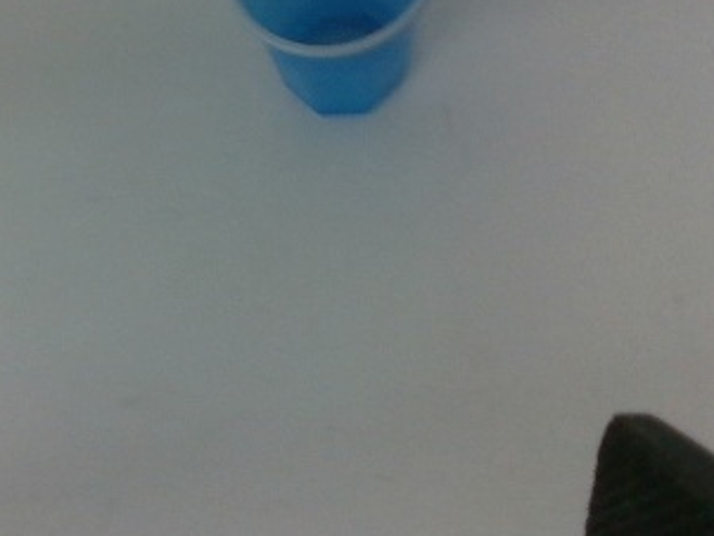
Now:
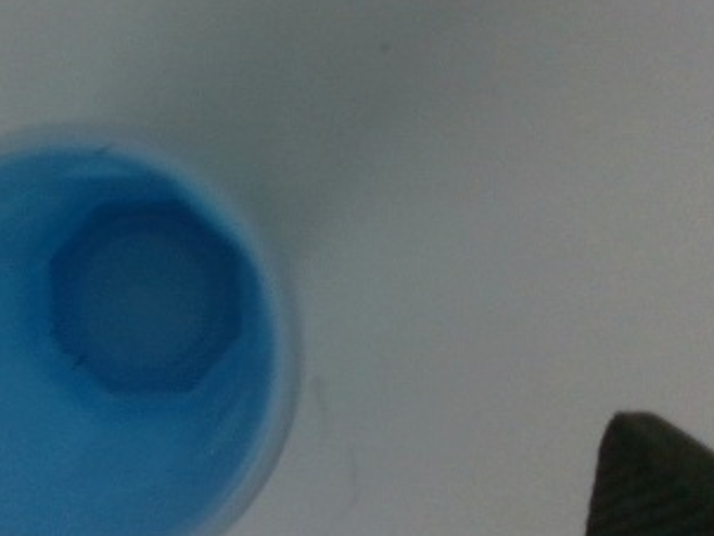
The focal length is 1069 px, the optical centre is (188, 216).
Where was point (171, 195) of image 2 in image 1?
[360, 9]
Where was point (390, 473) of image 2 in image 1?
[481, 153]
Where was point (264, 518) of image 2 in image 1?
[404, 178]
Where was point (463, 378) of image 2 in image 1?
[526, 102]
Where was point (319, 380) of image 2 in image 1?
[440, 104]
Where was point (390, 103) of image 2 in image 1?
out of view
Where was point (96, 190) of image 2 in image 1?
[318, 2]
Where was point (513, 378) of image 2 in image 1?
[556, 102]
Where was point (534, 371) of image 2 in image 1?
[568, 98]
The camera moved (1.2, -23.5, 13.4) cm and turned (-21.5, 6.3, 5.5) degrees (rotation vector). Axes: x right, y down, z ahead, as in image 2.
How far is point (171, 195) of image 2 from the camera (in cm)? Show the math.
Match in image 1: (360, 9)
Lens distortion: small
Without the rotation = (360, 9) rotated by (21.5, -6.3, -5.5) degrees = (213, -471)
Shift in y = -471 − 195 = -666 px
Pixels from centre = -471 − 216 = -687 px
Depth = (focal length × move down − pixels from centre × move ahead) ÷ shift = (1069 × (-23.5) − (-687) × 13.4) ÷ (-666) = (-25121.5 − (-9205.8)) ÷ (-666) = -15915.7 ÷ (-666) = 23.9 cm
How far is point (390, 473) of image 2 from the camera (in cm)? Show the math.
Match in image 1: (481, 153)
Lens distortion: small
Without the rotation = (481, 153) rotated by (21.5, -6.3, -5.5) degrees = (352, -298)
Shift in y = -298 − 473 = -771 px
Pixels from centre = -298 − 216 = -514 px
Depth = (focal length × move down − pixels from centre × move ahead) ÷ shift = (1069 × (-23.5) − (-514) × 13.4) ÷ (-771) = (-25121.5 − (-6887.6)) ÷ (-771) = -18233.9 ÷ (-771) = 23.6 cm
